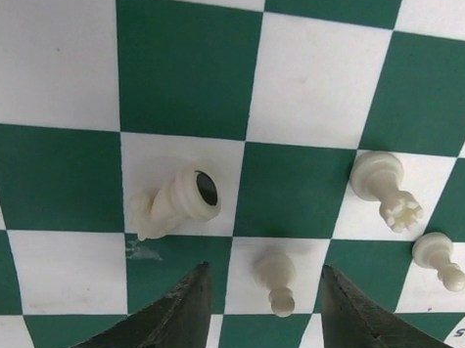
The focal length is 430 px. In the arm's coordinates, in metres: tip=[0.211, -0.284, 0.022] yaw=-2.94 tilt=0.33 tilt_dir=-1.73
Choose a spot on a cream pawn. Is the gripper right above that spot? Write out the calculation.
Cream pawn: at (275, 282)
Spot straight below the gripper: (262, 255)
Gap right in the image ≈ 0.004 m
Gap up in the image ≈ -0.007 m
Image right, in the arm's axes = (cos(yaw), sin(yaw)) = (cos(-2.94), sin(-2.94)) = (-0.980, -0.200)
Image up, in the arm's axes = (-sin(yaw), cos(yaw)) = (0.200, -0.980)
Move = gap right × image right + gap up × image up = 0.004 × (-0.980, -0.200) + (-0.007) × (0.200, -0.980) = (-0.005, 0.006) m
Goal = tip + move = (0.211, -0.284) + (-0.005, 0.006) = (0.206, -0.278) m
Length of the move = √((-0.005)² + 0.006²) = 0.008 m
Lined up (within 0.02 m)? 0.008 < 0.02, so yes
